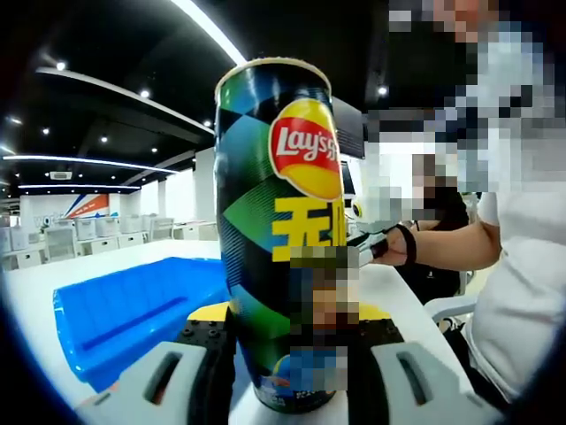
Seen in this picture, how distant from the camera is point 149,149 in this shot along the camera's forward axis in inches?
136.27

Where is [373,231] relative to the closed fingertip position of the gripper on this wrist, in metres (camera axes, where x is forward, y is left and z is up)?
(0.158, -0.139, 0.026)

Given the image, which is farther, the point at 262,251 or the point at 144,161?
the point at 144,161

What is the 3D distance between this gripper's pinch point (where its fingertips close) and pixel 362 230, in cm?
21.8

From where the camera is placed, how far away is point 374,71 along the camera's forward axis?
186.3 centimetres

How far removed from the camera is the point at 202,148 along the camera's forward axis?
162.81 inches

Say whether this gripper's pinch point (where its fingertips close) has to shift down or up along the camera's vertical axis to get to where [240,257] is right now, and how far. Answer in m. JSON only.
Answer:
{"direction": "up", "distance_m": 0.034}

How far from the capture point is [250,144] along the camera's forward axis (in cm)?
7.0

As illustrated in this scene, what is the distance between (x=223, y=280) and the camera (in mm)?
232

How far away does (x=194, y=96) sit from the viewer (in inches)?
88.91

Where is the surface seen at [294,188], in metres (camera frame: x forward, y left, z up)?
(0.070, -0.002, 0.011)

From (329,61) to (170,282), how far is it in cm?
274.2

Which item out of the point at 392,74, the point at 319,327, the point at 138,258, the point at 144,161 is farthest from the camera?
the point at 144,161

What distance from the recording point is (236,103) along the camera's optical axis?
0.071 meters

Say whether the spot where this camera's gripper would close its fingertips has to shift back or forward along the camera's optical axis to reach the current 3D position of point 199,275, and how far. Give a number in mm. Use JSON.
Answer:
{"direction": "forward", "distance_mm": 122}

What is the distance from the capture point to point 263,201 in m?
0.070

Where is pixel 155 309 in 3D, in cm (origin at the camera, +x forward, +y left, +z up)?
(19.6, 19.7, -13.6)

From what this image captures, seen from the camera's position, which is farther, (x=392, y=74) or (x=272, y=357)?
(x=392, y=74)

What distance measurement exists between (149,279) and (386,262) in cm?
39.2

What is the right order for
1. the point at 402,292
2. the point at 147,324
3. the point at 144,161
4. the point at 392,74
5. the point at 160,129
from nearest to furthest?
the point at 147,324 → the point at 402,292 → the point at 392,74 → the point at 160,129 → the point at 144,161

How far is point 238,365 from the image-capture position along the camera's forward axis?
128 millimetres

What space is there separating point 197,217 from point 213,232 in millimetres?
971

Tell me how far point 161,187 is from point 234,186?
663.3cm

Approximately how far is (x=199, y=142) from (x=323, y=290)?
464.1 cm

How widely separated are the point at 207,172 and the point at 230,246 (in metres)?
4.437

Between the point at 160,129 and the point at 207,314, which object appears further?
the point at 160,129

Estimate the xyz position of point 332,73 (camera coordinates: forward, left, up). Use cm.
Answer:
(205.4, -62.1, 203.3)
